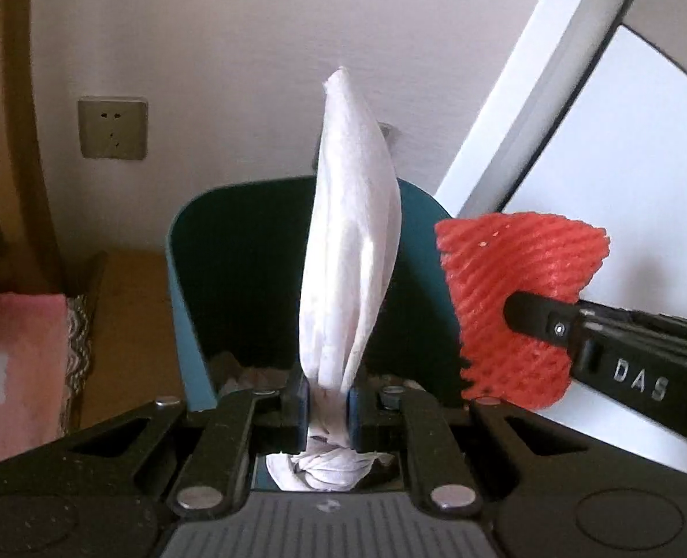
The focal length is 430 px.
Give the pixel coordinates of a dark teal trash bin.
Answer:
(240, 275)

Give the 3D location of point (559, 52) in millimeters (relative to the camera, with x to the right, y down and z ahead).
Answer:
(241, -247, 393)

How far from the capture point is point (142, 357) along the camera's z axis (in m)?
0.466

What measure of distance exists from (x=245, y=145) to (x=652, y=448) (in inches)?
20.61

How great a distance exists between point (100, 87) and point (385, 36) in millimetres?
294

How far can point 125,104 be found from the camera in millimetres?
377

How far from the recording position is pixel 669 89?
283mm

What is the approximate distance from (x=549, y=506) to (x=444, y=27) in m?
0.470

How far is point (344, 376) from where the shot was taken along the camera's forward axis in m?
0.110

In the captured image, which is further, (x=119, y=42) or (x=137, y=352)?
(x=137, y=352)

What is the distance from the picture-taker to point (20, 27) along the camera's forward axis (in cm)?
22.1

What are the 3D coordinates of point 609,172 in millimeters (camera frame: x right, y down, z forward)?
(266, -104, 369)

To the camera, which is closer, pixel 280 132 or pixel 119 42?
pixel 119 42

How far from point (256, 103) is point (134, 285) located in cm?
27.8

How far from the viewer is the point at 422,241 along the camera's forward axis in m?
0.370

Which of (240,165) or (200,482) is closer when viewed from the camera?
(200,482)

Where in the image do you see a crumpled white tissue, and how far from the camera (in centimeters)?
(352, 252), 10.9 centimeters

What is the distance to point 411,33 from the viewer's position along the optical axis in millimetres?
406

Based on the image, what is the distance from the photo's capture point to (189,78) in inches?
14.95
